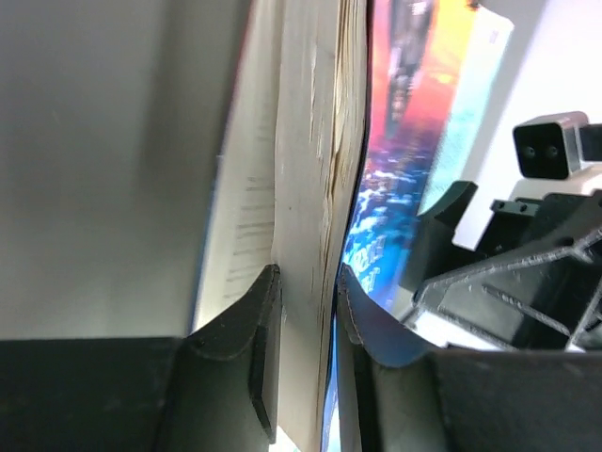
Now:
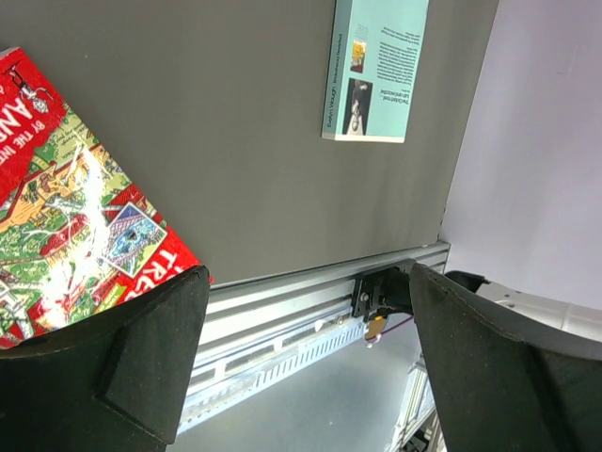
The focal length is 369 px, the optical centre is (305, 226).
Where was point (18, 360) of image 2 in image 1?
on the gripper
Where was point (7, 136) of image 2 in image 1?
out of view
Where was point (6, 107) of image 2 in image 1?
out of view
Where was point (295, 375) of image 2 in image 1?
out of view
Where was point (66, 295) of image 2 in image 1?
out of view
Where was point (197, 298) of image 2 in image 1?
on the gripper
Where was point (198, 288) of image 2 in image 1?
on the gripper
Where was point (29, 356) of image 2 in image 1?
on the gripper
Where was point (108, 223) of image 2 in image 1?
out of view
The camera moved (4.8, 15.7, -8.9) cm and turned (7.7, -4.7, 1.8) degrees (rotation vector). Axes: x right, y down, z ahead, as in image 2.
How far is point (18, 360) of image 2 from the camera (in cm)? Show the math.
Same point in image 1: it moves with the camera, so can't triangulate
Estimated depth ~ 5.3 cm
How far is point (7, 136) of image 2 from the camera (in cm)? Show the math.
Same point in image 1: out of view, so can't triangulate
Estimated depth ~ 17.6 cm
